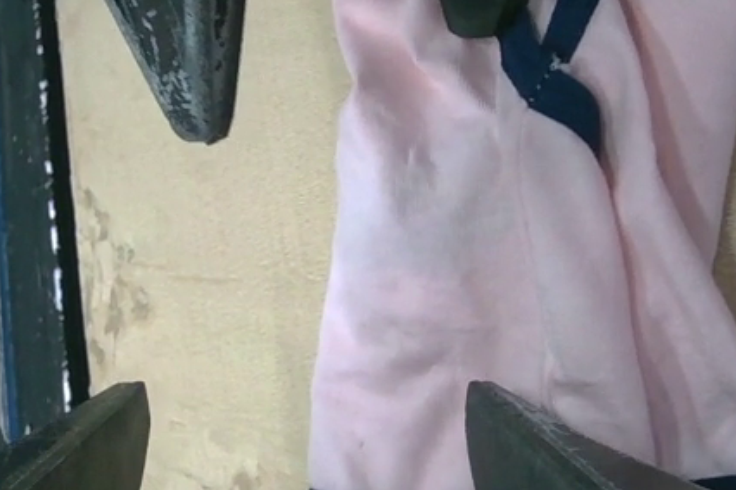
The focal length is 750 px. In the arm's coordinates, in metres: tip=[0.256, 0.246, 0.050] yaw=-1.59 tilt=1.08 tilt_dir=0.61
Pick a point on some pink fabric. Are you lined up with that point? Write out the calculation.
Pink fabric: at (520, 273)
Where the gripper would land if lowered vertically: (386, 382)
Offset right in the picture ≈ 0.031 m
Offset up in the picture ≈ 0.025 m
Picture right, in the arm's axes = (cos(yaw), sin(yaw)) = (cos(-1.59), sin(-1.59)) = (-0.019, -1.000)
Picture up, in the arm's axes = (-sin(yaw), cos(yaw)) = (1.000, -0.019)
Move = offset right × picture right + offset up × picture up = 0.031 × (-0.019, -1.000) + 0.025 × (1.000, -0.019) = (0.024, -0.031) m
Target = tip + move = (0.256, 0.246) + (0.024, -0.031) = (0.280, 0.215) m
Length of the move = √(0.024² + (-0.031)²) = 0.039 m
Lined up (within 0.02 m)? 0.039 ≥ 0.02, so no
